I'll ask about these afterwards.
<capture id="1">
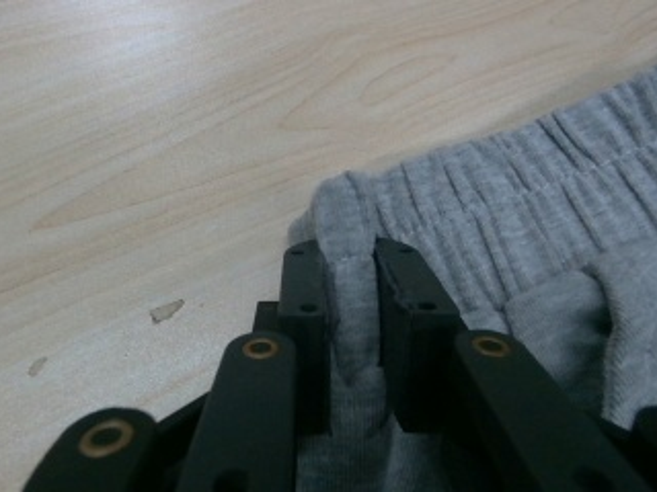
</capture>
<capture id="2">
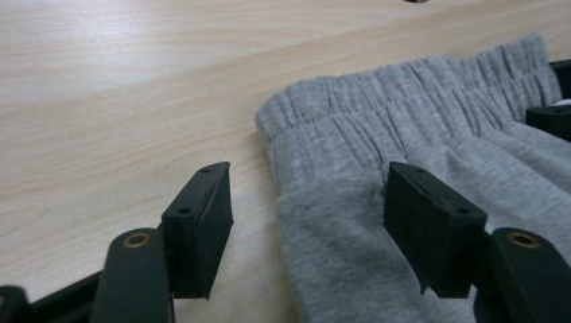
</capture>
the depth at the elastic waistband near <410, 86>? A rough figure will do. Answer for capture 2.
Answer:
135 millimetres
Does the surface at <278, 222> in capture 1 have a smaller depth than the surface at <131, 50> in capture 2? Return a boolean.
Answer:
true
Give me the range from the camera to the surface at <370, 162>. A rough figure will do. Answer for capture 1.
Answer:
136 millimetres
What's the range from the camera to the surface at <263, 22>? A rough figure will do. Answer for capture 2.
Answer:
175 millimetres
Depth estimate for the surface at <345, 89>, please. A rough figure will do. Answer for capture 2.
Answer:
122 millimetres
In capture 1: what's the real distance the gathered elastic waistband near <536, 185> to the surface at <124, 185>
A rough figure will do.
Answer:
115 millimetres
